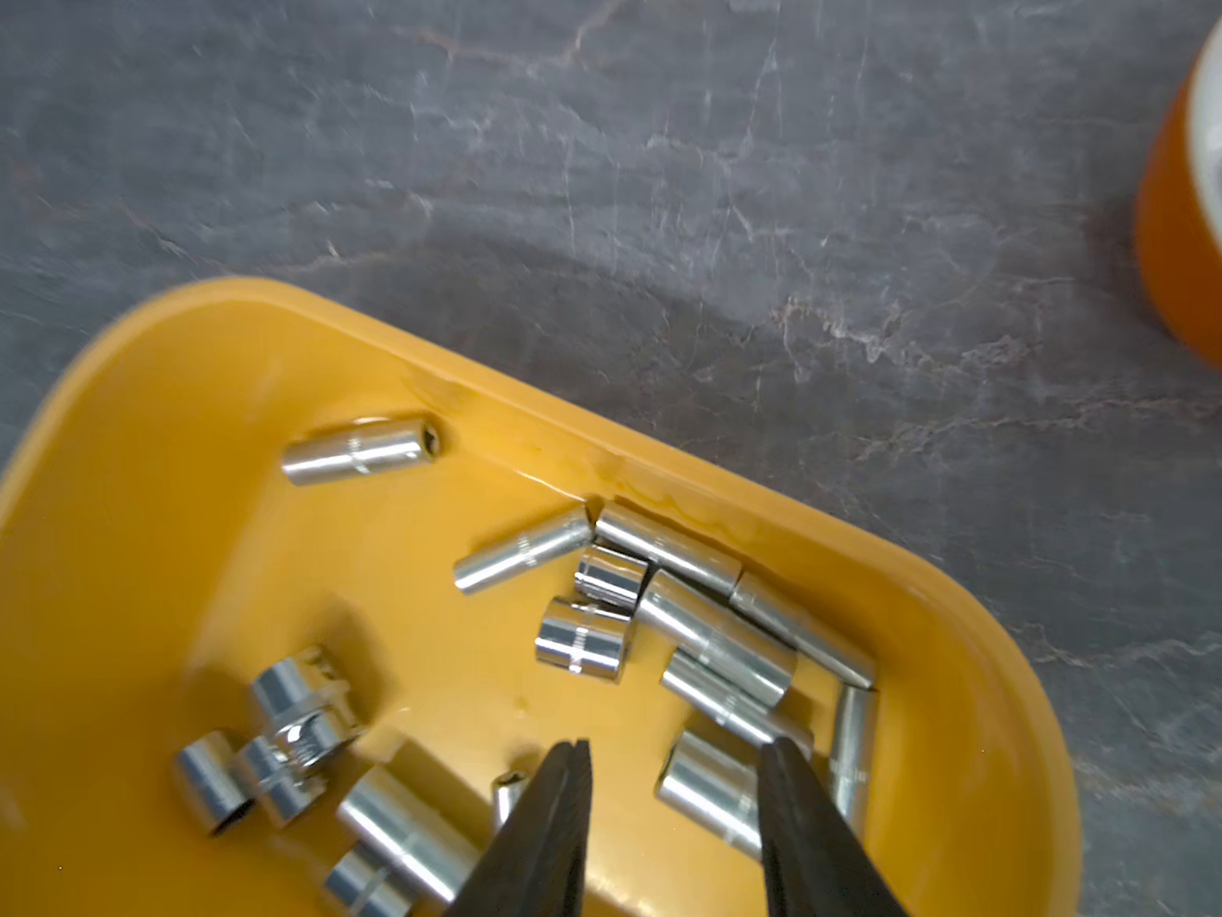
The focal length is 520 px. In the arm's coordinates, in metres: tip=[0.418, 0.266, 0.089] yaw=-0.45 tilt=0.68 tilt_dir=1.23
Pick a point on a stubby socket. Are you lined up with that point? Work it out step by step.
Stubby socket: at (710, 791)
Where the gripper would land if it went straight down: (693, 698)
Gap right in the image ≈ 0.006 m
Gap up in the image ≈ -0.022 m
Image right, in the arm's axes = (cos(yaw), sin(yaw)) = (cos(-0.45), sin(-0.45)) = (0.900, -0.435)
Image up, in the arm's axes = (-sin(yaw), cos(yaw)) = (0.435, 0.900)
Move = gap right × image right + gap up × image up = 0.006 × (0.900, -0.435) + (-0.022) × (0.435, 0.900) = (-0.004, -0.022) m
New position = tip + move = (0.418, 0.266) + (-0.004, -0.022) = (0.414, 0.244) m
Length of the move = √((-0.004)² + (-0.022)²) = 0.022 m
Lined up (within 0.02 m)? 0.022 ≥ 0.02, so no
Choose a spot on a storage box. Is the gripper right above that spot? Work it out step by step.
Storage box: at (101, 487)
Where the gripper would land if it went straight down: (693, 698)
Gap right in the image ≈ -0.155 m
Gap up in the image ≈ 0.053 m
Image right, in the arm's axes = (cos(yaw), sin(yaw)) = (cos(-0.45), sin(-0.45)) = (0.900, -0.435)
Image up, in the arm's axes = (-sin(yaw), cos(yaw)) = (0.435, 0.900)
Move = gap right × image right + gap up × image up = -0.155 × (0.900, -0.435) + 0.053 × (0.435, 0.900) = (-0.116, 0.115) m
New position = tip + move = (0.418, 0.266) + (-0.116, 0.115) = (0.302, 0.381) m
Length of the move = √((-0.116)² + 0.115²) = 0.163 m
Lined up (within 0.02 m)? 0.163 ≥ 0.02, so no
